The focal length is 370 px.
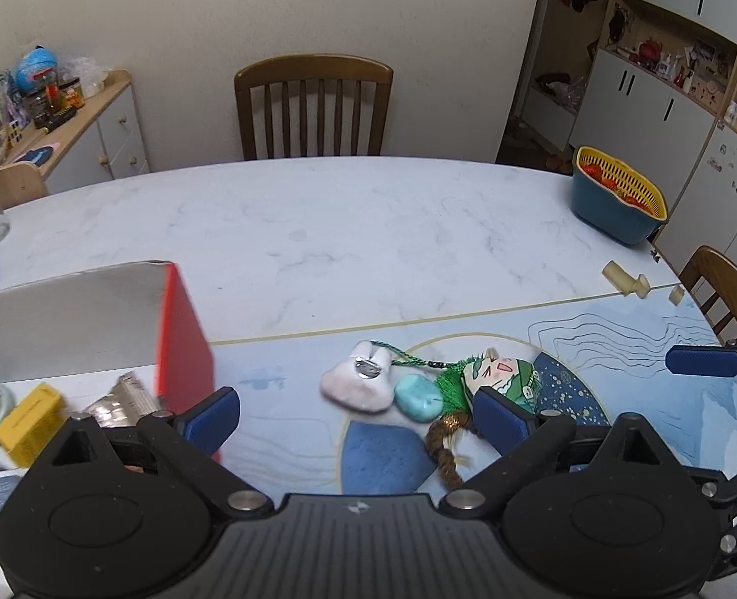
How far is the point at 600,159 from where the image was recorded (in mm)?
517

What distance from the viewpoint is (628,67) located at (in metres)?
1.52

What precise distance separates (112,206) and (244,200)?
19.7 centimetres

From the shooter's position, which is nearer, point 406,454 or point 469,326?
point 406,454

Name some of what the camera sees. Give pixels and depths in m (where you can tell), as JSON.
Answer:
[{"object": "wooden chair", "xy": [314, 67], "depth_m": 0.894}, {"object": "green doll keychain", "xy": [498, 373], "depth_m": 0.258}, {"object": "yellow block", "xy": [30, 423]}, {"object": "red box", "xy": [184, 338], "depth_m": 0.207}, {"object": "white tooth-shaped plush", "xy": [359, 385], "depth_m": 0.259}, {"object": "brown braided cord", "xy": [436, 440]}]

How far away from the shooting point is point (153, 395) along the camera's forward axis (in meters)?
0.26

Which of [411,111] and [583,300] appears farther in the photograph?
[411,111]

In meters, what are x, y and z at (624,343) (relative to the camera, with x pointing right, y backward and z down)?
(0.286, -0.343, 0.049)

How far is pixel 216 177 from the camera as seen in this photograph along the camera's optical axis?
46.4 cm

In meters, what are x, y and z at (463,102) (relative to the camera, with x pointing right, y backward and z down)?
(0.336, -1.141, -0.684)

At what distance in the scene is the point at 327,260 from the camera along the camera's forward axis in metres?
0.38

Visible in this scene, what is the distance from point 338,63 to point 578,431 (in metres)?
1.08

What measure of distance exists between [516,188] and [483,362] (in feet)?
1.18

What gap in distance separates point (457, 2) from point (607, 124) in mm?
1608

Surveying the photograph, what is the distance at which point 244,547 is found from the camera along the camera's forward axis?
44 mm

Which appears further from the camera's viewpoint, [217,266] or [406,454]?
[217,266]

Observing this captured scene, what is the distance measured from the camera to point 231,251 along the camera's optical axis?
0.37 m

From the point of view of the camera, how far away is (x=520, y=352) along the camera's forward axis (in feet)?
1.07
